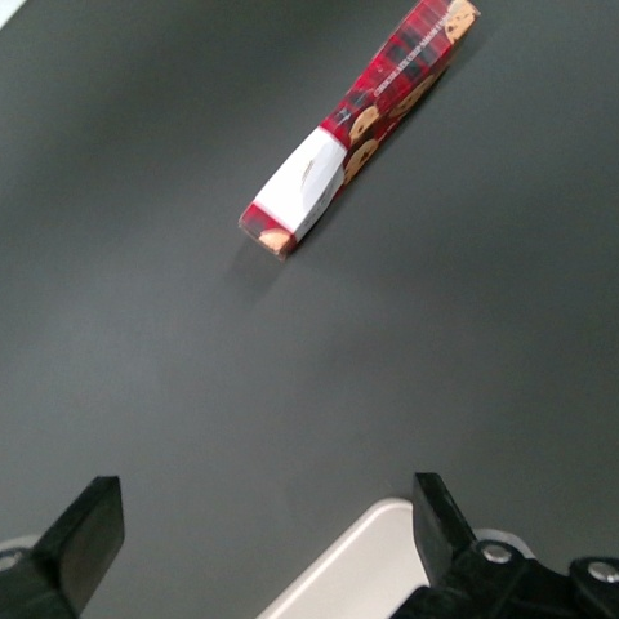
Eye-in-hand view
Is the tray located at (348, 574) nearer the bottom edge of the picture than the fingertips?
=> yes
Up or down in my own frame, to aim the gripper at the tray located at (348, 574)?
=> down
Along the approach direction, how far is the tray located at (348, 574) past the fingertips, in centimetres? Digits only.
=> 31.3
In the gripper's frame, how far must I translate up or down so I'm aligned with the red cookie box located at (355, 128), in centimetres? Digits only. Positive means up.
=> 16.0
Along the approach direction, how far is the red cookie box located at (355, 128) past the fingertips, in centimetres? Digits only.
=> 25.9
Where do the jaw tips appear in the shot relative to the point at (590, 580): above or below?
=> above
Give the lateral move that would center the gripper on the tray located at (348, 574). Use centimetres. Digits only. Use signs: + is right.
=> 6.4
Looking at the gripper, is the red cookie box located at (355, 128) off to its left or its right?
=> right
